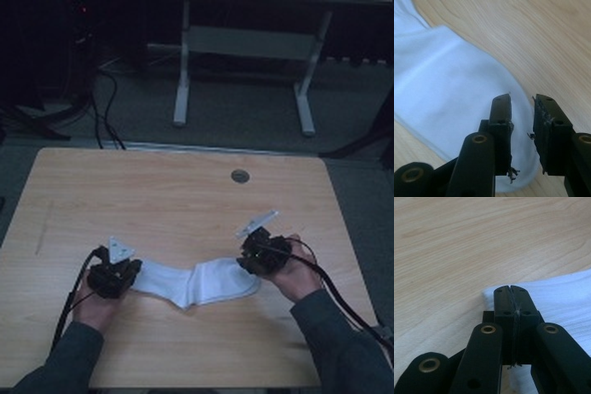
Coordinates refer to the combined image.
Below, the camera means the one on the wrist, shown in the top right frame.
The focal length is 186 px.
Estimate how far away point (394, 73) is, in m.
0.154
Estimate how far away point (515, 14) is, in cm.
18.0
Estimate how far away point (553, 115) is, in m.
0.082
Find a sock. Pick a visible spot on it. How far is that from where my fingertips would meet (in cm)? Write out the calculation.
Where the fingertips would meet: pixel (518, 113), depth ≈ 11.2 cm
Sock: pixel (430, 77), depth ≈ 15.5 cm
Forward = object depth − fingertip depth = 15.5 − 11.2 = 4.3 cm
Right of the fingertips ≈ -7.0 cm
Down from the fingertips ≈ -2.7 cm
Distance = √(forward² + right² + down²) = √(4.3² + (-7.0)² + (-2.7)²) = 8.6 cm
